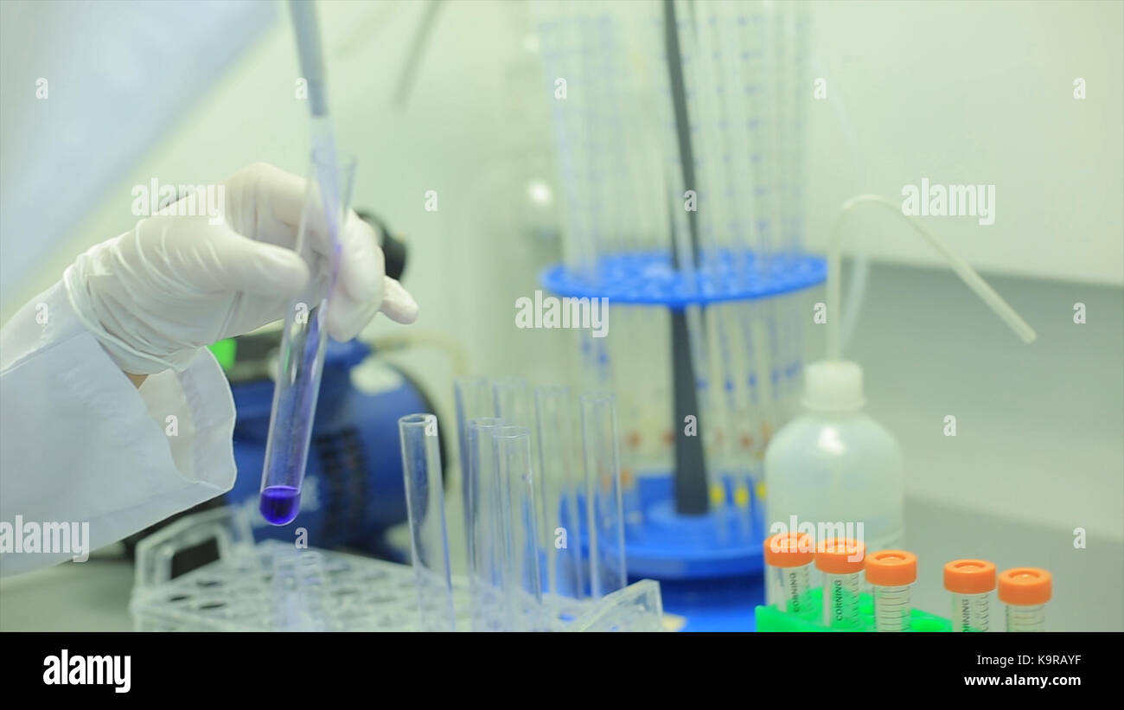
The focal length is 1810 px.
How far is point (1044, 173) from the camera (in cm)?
90.1
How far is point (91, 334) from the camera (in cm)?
72.5
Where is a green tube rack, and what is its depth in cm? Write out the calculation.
Location: (816, 623)
Edge pixels: (753, 616), (951, 623)
Apparent span = √((951 - 753)² + (623 - 616)²) = 198 px
Physical span ≈ 8.2 cm
Depth = focal length · physical span / apparent span = 1810 · 8.2 / 198 = 75.0 cm
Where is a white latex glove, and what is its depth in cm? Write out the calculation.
Location: (221, 275)
Edge pixels: (73, 299), (380, 252)
Apparent span = √((380 - 73)² + (299 - 252)²) = 311 px
Physical span ≈ 12.2 cm
Depth = focal length · physical span / apparent span = 1810 · 12.2 / 311 = 71.0 cm
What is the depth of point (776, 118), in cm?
90.8
